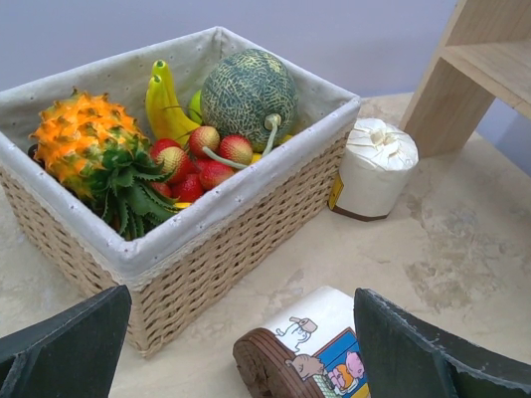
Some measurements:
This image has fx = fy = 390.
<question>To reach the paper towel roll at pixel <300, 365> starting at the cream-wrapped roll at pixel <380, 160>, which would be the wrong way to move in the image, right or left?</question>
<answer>Right</answer>
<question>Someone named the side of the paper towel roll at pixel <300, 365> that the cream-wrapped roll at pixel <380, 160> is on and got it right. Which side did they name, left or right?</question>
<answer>Right</answer>
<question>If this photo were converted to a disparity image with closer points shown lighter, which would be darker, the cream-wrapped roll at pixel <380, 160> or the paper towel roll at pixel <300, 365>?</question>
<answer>The cream-wrapped roll</answer>
